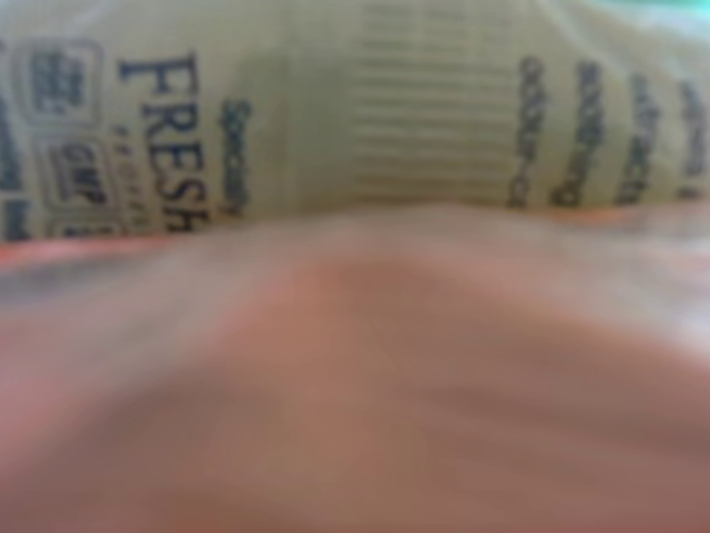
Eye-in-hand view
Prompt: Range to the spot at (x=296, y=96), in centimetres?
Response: about 10.5 cm

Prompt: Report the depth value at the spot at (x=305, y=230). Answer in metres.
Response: about 0.112 m

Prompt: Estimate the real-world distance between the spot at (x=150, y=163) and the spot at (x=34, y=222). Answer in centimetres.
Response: about 2.8 cm

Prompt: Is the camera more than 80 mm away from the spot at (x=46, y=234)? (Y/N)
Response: Y

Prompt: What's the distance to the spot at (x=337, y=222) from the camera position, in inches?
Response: about 4.4 in

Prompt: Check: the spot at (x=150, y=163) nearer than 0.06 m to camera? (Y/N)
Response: N

